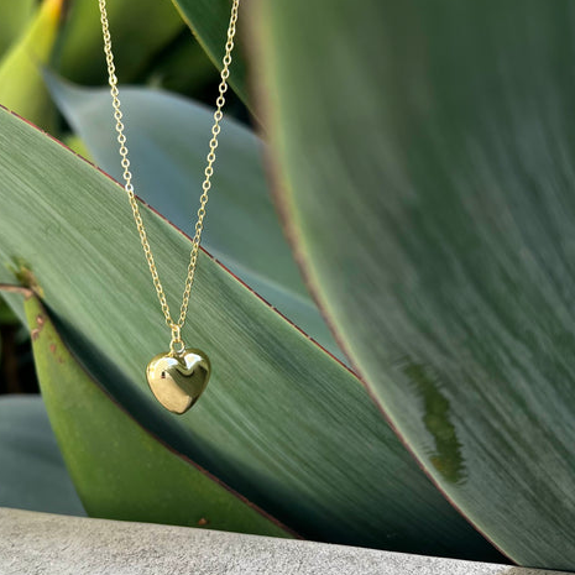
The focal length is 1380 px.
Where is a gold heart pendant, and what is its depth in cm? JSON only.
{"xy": [178, 379], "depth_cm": 30.9}
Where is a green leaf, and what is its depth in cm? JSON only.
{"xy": [182, 182], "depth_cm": 41.9}
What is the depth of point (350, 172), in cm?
24.0
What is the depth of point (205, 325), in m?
0.31
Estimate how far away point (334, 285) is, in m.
0.25
